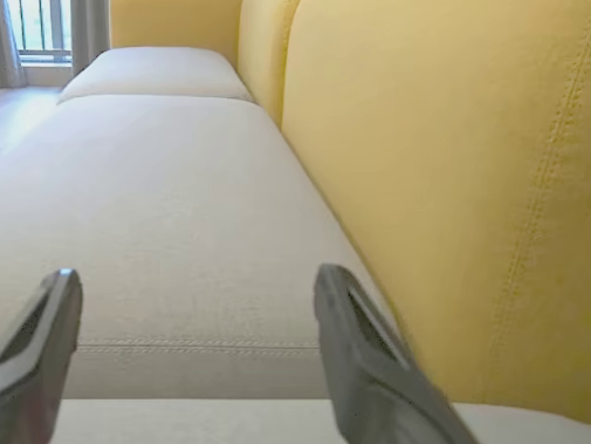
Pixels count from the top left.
Prompt: Pixel <267, 52> and pixel <121, 24>: which one is nearer to the camera? Answer in a sentence.
Response: Of pixel <267, 52> and pixel <121, 24>, the lower depth value goes to pixel <267, 52>.

Prompt: From where this photo was taken, how far away is pixel <535, 421>? Answer in a sentence.
Response: The estimated depth of pixel <535, 421> from the camera is 43.2 centimeters.

Prompt: How much distance lies between pixel <121, 24> and pixel <346, 62>, point to point? Answer in a sentence.
Response: The distance of pixel <121, 24> from pixel <346, 62> is about 193.8 centimeters.

Prompt: Is it pixel <376, 278> or pixel <346, 62> that's closer to the camera? Answer in a sentence.
Response: Of pixel <376, 278> and pixel <346, 62>, the lower depth value goes to pixel <376, 278>.

Prompt: ok so pixel <148, 321> and pixel <26, 72>, which one is further away from the camera in this shot
Answer in a sentence.
Response: From the camera's viewpoint, the farther of pixel <148, 321> and pixel <26, 72> is pixel <26, 72>.

Prompt: Measure how far pixel <376, 278> and pixel <148, 321> are from each other. Tell me briefly.
Response: Straight-line distance, pixel <376, 278> to pixel <148, 321>: 30.6 centimeters.

Prompt: Between pixel <26, 72> and pixel <535, 421>, how far is it? Answer in a sentence.
Response: The distance separating pixel <535, 421> and pixel <26, 72> is roughly 357.8 centimeters.

